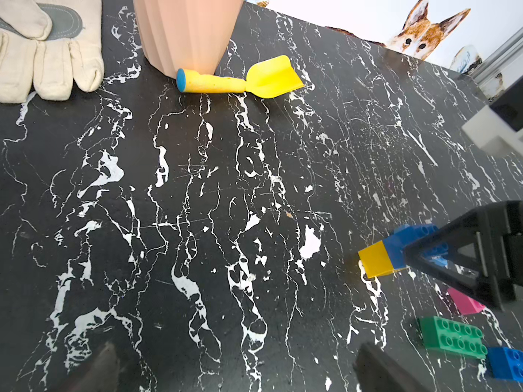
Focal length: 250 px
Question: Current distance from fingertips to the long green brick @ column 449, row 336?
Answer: The long green brick @ column 449, row 336 is 30.4 cm away.

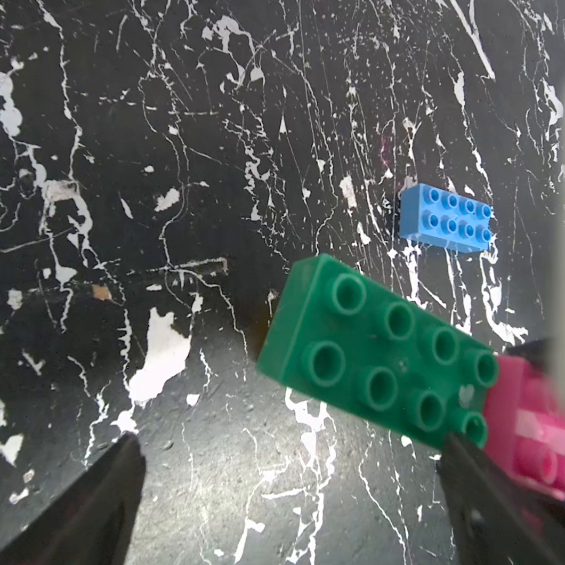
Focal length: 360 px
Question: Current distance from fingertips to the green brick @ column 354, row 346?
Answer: The green brick @ column 354, row 346 is 3.3 cm away.

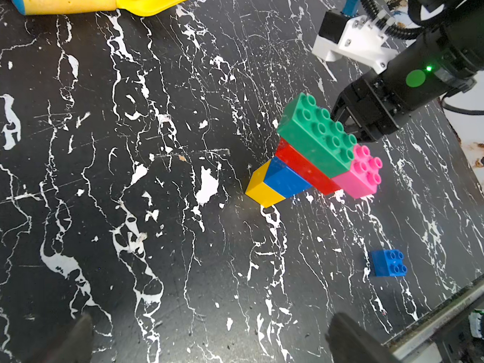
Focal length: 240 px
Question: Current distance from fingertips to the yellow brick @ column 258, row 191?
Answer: The yellow brick @ column 258, row 191 is 19.0 cm away.

